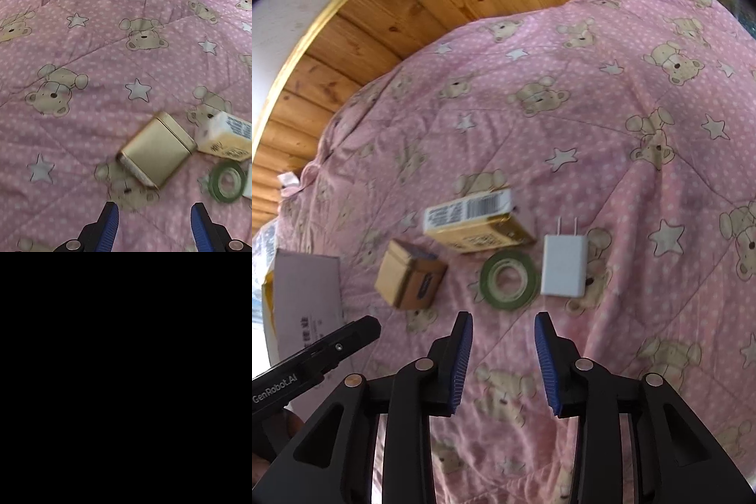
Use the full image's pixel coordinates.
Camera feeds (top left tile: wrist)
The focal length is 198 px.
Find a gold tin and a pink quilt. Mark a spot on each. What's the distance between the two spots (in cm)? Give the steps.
Gold tin: pixel (155, 152), depth: about 15.4 cm
Pink quilt: pixel (89, 44), depth: about 19.2 cm
Difference in the image plane: about 14.5 cm
Depth difference = 19.2 - 15.4 = 3.8 cm
Distance = sqrt(difference in the image plane^2 + depth difference^2) = sqrt(14.5^2 + 3.8^2) = 15.0 cm
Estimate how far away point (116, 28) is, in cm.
20.3
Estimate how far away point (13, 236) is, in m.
0.15
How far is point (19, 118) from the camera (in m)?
0.16
